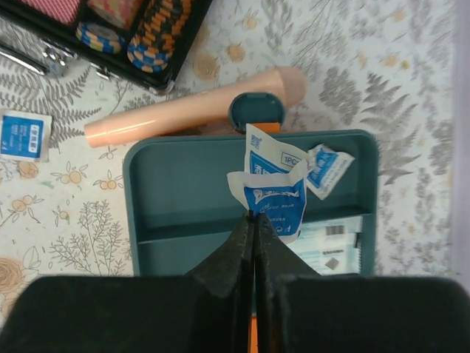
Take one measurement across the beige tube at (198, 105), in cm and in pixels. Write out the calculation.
Real span ≈ 23.1 cm
Edge pixels: (85, 130), (305, 82)
Span in the image = sqrt((305 - 85)^2 + (130 - 82)^2) = 225 px
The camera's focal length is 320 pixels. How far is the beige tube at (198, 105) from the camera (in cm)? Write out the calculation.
Distance = focal length * real span / span in the image = 320 * 23.1 / 225 = 32.9 cm
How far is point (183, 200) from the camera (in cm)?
26.8
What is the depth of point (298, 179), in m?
0.15
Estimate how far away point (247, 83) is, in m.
0.34
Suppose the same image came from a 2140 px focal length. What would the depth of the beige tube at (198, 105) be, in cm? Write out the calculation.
Distance = focal length * real span / span in the image = 2140 * 23.1 / 225 = 219.7 cm
